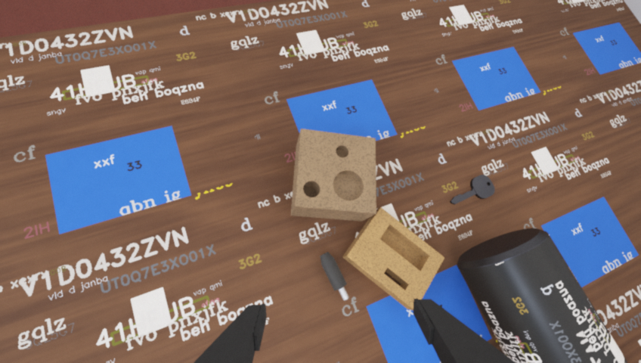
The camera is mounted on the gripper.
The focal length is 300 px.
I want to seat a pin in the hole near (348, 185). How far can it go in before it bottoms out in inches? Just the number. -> 0.3
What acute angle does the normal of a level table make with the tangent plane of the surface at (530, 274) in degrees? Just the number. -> 66
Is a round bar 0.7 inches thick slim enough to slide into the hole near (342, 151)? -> No
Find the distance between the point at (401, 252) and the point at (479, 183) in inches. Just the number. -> 4.6
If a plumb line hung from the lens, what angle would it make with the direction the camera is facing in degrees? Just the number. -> 20
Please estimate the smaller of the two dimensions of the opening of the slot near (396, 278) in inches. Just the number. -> 0.2
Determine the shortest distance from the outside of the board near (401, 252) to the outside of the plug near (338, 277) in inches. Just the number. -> 0.3
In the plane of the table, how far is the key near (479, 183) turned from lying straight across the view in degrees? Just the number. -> 25
